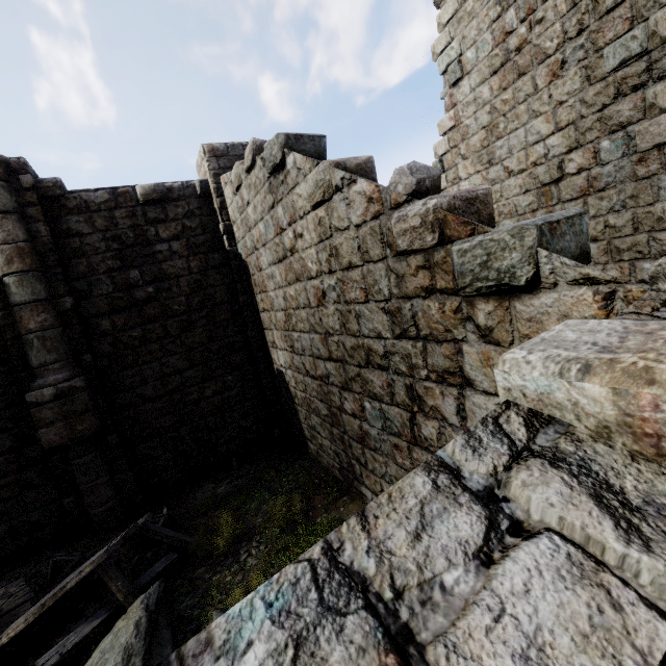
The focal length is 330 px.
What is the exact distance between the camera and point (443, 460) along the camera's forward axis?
116cm

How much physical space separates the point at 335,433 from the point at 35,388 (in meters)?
6.31

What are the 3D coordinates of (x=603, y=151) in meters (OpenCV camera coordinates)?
(4.49, -3.02, 5.54)

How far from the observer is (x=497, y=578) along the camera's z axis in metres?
0.80

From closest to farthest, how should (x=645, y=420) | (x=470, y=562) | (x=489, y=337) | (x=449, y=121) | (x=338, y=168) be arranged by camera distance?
1. (x=470, y=562)
2. (x=645, y=420)
3. (x=489, y=337)
4. (x=338, y=168)
5. (x=449, y=121)

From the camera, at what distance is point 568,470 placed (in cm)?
102

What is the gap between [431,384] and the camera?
370 centimetres

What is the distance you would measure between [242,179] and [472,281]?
615 centimetres

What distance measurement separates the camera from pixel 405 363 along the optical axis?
3.99 metres

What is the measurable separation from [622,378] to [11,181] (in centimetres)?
1024

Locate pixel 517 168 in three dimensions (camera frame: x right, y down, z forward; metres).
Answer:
(3.88, -3.46, 6.99)

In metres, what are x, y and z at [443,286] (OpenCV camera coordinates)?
(1.06, -0.44, 3.18)

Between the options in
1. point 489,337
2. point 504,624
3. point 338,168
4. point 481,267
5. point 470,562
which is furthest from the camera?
point 338,168

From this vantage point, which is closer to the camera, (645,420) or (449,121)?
(645,420)

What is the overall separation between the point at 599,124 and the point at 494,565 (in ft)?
24.0

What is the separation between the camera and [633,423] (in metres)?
1.01

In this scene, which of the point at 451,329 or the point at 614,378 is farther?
the point at 451,329

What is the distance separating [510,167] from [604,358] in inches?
299

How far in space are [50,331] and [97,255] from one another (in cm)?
204

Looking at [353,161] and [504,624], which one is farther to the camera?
[353,161]

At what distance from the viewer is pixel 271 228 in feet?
21.3

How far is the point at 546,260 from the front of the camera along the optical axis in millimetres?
2334

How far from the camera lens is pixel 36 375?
7.07m
